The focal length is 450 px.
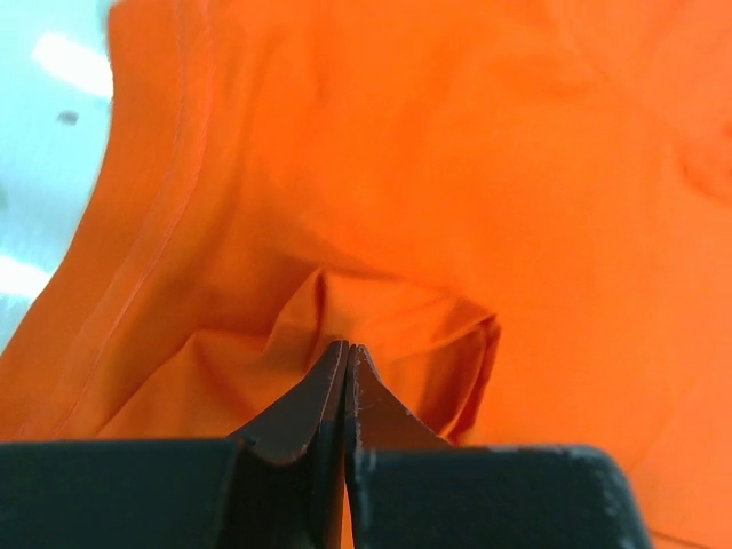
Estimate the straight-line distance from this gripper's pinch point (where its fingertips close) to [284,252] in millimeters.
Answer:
44

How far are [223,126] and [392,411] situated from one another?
0.104m

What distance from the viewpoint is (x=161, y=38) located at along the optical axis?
12.8 cm

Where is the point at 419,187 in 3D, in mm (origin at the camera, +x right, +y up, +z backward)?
(18, 36, -177)

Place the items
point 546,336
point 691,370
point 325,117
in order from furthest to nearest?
1. point 691,370
2. point 546,336
3. point 325,117

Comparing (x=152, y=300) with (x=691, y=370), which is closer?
(x=152, y=300)

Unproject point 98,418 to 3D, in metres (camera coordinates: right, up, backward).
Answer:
(-0.093, -0.047, -0.150)

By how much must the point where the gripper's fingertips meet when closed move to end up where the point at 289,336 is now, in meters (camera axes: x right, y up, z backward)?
(-0.022, 0.003, -0.015)

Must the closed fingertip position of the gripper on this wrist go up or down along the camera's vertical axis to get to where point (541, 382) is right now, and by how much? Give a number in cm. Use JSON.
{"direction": "down", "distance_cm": 3.0}

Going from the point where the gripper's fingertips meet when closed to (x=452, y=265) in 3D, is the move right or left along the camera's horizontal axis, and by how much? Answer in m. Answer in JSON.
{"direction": "right", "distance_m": 0.042}

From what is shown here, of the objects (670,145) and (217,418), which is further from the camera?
(670,145)

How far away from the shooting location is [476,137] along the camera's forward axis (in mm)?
181

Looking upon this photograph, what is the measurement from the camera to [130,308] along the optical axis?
0.472 feet

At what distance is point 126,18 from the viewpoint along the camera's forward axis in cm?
12.6

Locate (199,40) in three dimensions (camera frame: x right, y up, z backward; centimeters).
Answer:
(-5.1, 7.0, -13.0)

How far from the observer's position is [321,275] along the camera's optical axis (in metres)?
0.167

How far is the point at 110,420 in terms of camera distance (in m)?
0.152

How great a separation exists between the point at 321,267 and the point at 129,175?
70mm

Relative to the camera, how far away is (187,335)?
15.5 centimetres

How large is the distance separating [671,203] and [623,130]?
0.055 metres

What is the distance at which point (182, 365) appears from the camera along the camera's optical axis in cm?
15.3

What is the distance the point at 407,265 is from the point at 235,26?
0.103m

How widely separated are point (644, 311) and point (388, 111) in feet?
0.613

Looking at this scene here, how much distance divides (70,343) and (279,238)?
75 mm

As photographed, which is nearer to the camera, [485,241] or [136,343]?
[136,343]

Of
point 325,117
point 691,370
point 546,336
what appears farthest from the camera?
point 691,370

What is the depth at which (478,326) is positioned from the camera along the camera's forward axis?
19.8cm
